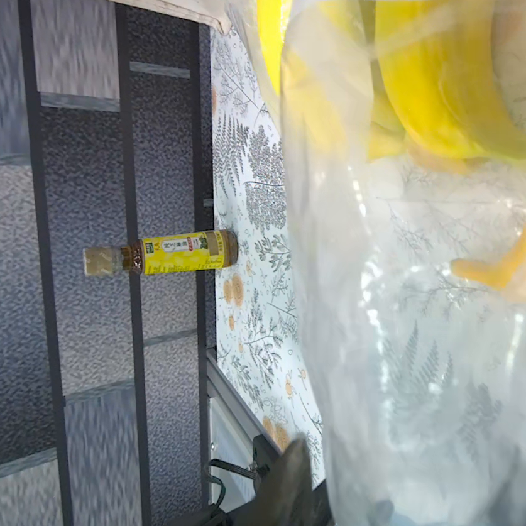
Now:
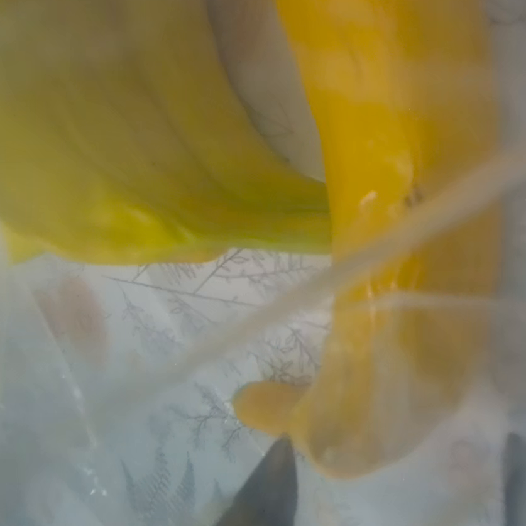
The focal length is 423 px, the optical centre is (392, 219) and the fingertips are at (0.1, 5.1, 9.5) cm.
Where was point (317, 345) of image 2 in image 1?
[523, 224]
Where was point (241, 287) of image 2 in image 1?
[480, 190]
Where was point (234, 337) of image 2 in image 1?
[468, 226]
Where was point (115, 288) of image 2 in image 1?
[385, 206]
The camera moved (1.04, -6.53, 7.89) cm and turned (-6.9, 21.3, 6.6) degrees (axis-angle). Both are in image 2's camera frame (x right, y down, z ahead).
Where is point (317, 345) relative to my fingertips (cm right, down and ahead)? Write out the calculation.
In image 1: (523, 224)
Lens distortion: small
With the camera's turn undone = (523, 224) rotated by (6.9, -21.3, -6.6) degrees = (359, 168)
Parallax in y = 168 - 345 = -177 px
Pixels from centre = 168 - 219 = -51 px
Depth = (focal length · move down - pixels from centre · move ahead) / parallax = (423 · (-6.53) - (-51) · 7.89) / (-177) = (-2762.19 - (-402.39)) / (-177) = -2359.8 / (-177) = 13.3 cm
Right of the camera ≈ -2.4 cm
Down from the camera ≈ 3.7 cm
From the fingertips = (right, down, depth) - fingertips = (-2.4, 3.7, 13.3) - (0.1, 5.1, 9.5) = (-2.5, -1.4, 3.8) cm
Between the fingers? no
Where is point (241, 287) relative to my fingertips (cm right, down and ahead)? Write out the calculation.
In image 1: (480, 190)
Lens distortion: small
With the camera's turn undone = (480, 190) rotated by (6.9, -21.3, -6.6) degrees = (314, 137)
Parallax in y = 137 - 287 = -150 px
Pixels from centre = 137 - 219 = -82 px
Depth = (focal length · move down - pixels from centre · move ahead) / parallax = (423 · (-6.53) - (-82) · 7.89) / (-150) = (-2762.19 - (-646.98)) / (-150) = -2115.21 / (-150) = 14.1 cm
Right of the camera ≈ -5.1 cm
Down from the camera ≈ 2.1 cm
From the fingertips = (right, down, depth) - fingertips = (-5.1, 2.1, 14.1) - (0.1, 5.1, 9.5) = (-5.2, -3.0, 4.6) cm
Between the fingers? no
